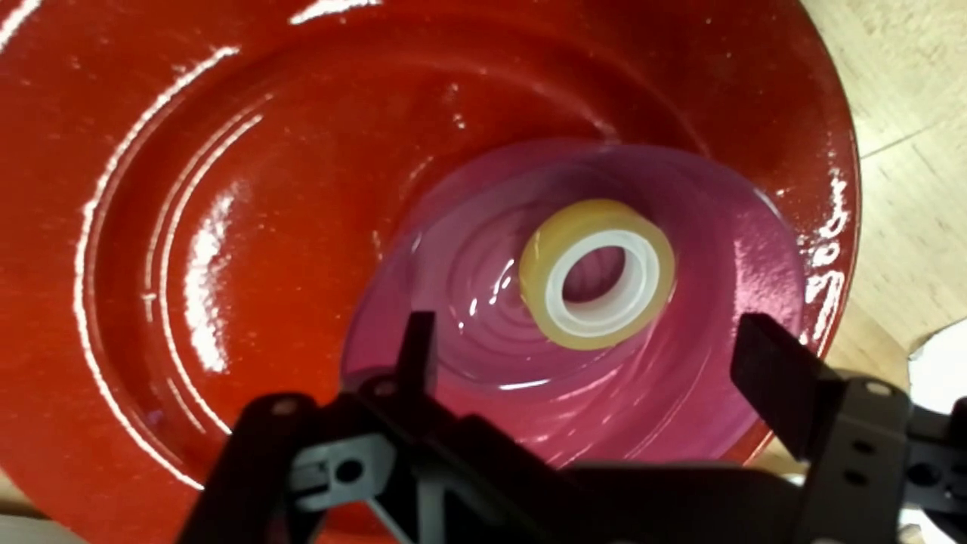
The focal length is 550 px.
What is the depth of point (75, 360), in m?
0.155
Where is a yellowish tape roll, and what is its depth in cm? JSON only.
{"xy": [585, 326], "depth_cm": 17.1}
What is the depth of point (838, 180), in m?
0.171
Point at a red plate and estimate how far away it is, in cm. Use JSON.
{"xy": [233, 133], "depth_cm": 14.0}
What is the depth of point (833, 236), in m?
0.180
